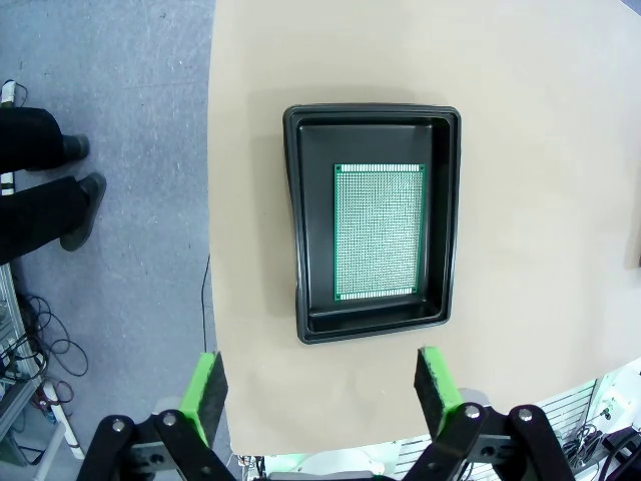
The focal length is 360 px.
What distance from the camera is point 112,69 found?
90.7cm

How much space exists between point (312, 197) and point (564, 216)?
290 mm

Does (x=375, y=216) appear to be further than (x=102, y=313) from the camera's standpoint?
No

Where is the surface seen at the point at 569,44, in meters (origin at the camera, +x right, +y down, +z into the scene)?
(0.278, -0.225, 0.289)

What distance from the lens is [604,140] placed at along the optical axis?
1.087 feet

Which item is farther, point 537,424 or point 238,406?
point 238,406

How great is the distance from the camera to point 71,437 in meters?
1.245

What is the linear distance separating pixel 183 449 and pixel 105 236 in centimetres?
119.4

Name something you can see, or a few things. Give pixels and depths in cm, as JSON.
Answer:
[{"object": "green BCB", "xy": [378, 230], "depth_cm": 30.7}]

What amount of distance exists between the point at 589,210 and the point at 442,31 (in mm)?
277

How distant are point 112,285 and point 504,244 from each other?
3.928 feet

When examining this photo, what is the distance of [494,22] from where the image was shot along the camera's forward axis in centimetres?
27.2

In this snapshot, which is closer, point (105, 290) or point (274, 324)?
point (274, 324)

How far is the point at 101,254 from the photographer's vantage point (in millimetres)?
1071

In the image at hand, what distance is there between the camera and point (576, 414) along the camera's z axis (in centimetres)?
69.7

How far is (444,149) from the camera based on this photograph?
27.8 cm

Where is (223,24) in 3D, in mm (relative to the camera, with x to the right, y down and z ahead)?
(-76, -173, 240)

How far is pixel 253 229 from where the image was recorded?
0.290 m
